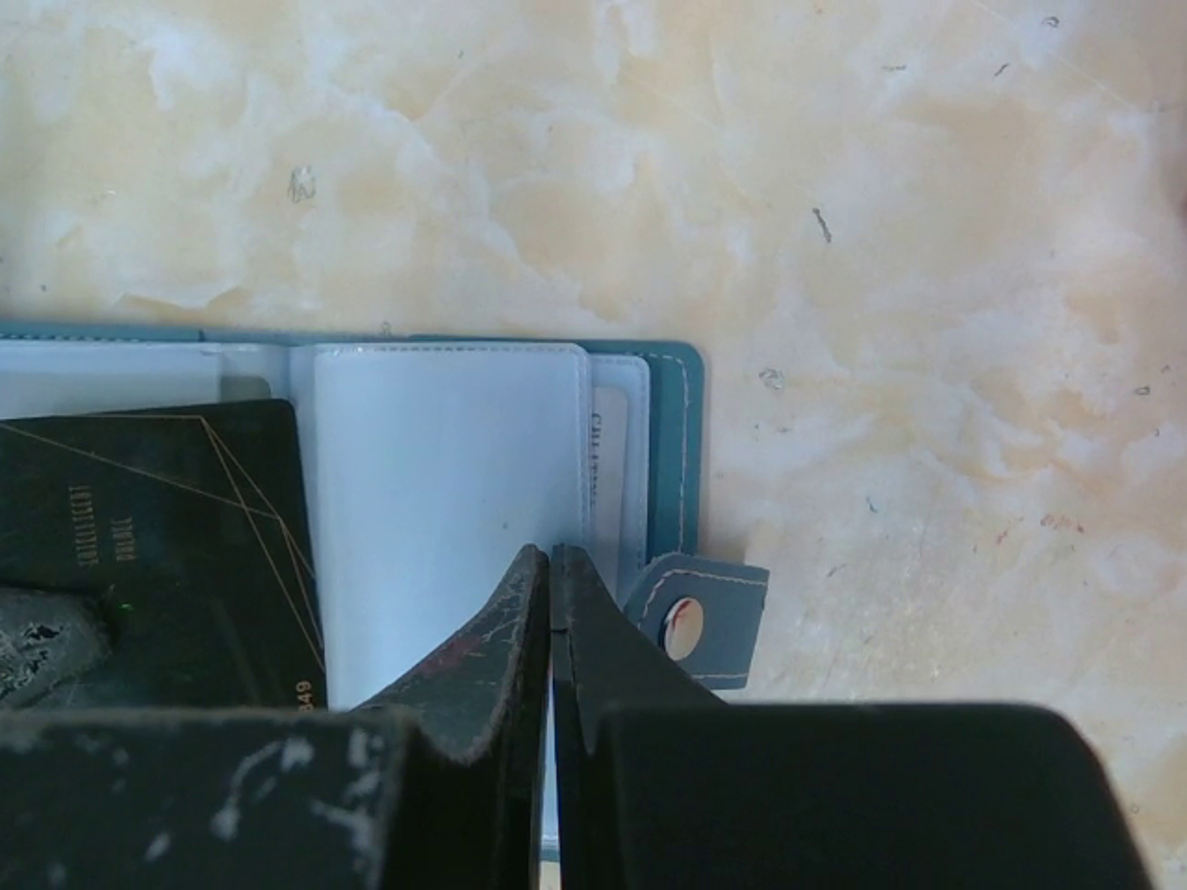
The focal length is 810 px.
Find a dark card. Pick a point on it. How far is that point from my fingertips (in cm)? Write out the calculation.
Where the fingertips would meet: at (556, 560), depth ≈ 14.9 cm
Dark card: at (141, 499), depth ≈ 14.7 cm
Ahead = object depth - fingertip depth = 14.7 - 14.9 = -0.2 cm
Right of the fingertips ≈ -7.7 cm
Down from the fingertips ≈ -1.1 cm
Straight-line distance = √(ahead² + right² + down²) = √((-0.2)² + (-7.7)² + (-1.1)²) = 7.8 cm
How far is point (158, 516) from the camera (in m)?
0.148
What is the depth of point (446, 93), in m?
0.162
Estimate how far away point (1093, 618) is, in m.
0.150
